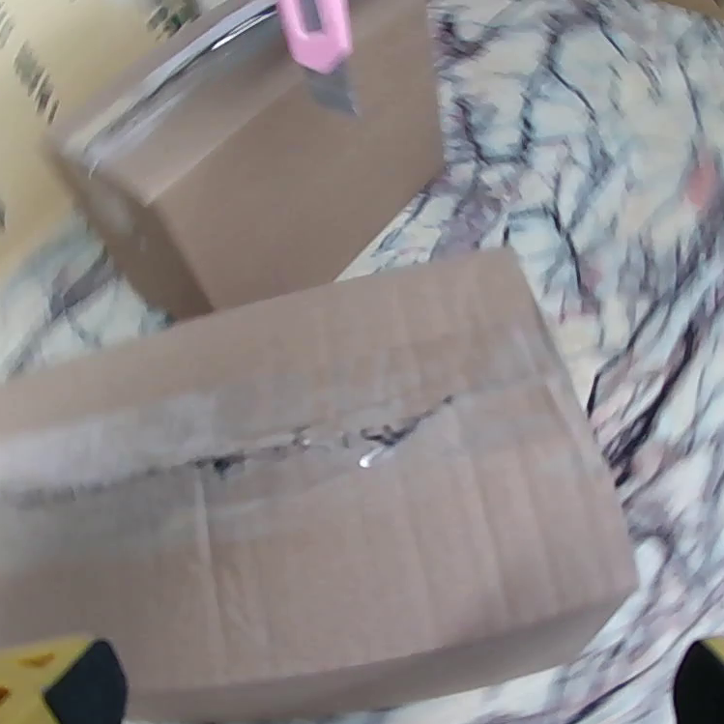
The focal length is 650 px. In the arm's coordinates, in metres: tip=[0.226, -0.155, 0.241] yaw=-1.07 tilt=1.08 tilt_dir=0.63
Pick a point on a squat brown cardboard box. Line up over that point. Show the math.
Squat brown cardboard box: at (245, 160)
Going straight down, the gripper lands at: (481, 713)
Gap right in the image ≈ -0.088 m
Gap up in the image ≈ 0.250 m
Image right, in the arm's axes = (cos(yaw), sin(yaw)) = (cos(-1.07), sin(-1.07)) = (0.480, -0.877)
Image up, in the arm's axes = (-sin(yaw), cos(yaw)) = (0.877, 0.480)
Move = gap right * image right + gap up * image up = -0.088 * (0.480, -0.877) + 0.250 * (0.877, 0.480) = (0.177, 0.197) m
Goal = tip + move = (0.226, -0.155) + (0.177, 0.197) = (0.403, 0.042) m
Length of the move = sqrt(0.177^2 + 0.197^2) = 0.265 m
Lined up to begin with (within 0.02 m)? 0.265 >= 0.02, so no
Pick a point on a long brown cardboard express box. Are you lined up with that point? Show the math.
Long brown cardboard express box: at (292, 470)
Going straight down, the gripper lands at: (481, 713)
Gap right in the image ≈ -0.038 m
Gap up in the image ≈ 0.065 m
Image right, in the arm's axes = (cos(yaw), sin(yaw)) = (cos(-1.07), sin(-1.07)) = (0.480, -0.877)
Image up, in the arm's axes = (-sin(yaw), cos(yaw)) = (0.877, 0.480)
Move = gap right * image right + gap up * image up = -0.038 * (0.480, -0.877) + 0.065 * (0.877, 0.480) = (0.039, 0.065) m
Goal = tip + move = (0.226, -0.155) + (0.039, 0.065) = (0.265, -0.090) m
Length of the move = sqrt(0.039^2 + 0.065^2) = 0.076 m
Lined up (within 0.02 m)? 0.076 >= 0.02, so no
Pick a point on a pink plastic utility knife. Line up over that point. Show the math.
Pink plastic utility knife: at (312, 14)
Going straight down, the gripper lands at: (481, 713)
Gap right in the image ≈ -0.025 m
Gap up in the image ≈ 0.220 m
Image right, in the arm's axes = (cos(yaw), sin(yaw)) = (cos(-1.07), sin(-1.07)) = (0.480, -0.877)
Image up, in the arm's axes = (-sin(yaw), cos(yaw)) = (0.877, 0.480)
Move = gap right * image right + gap up * image up = -0.025 * (0.480, -0.877) + 0.220 * (0.877, 0.480) = (0.181, 0.128) m
Goal = tip + move = (0.226, -0.155) + (0.181, 0.128) = (0.407, -0.027) m
Length of the move = sqrt(0.181^2 + 0.128^2) = 0.222 m
Lined up to begin with (within 0.02 m)? 0.222 >= 0.02, so no
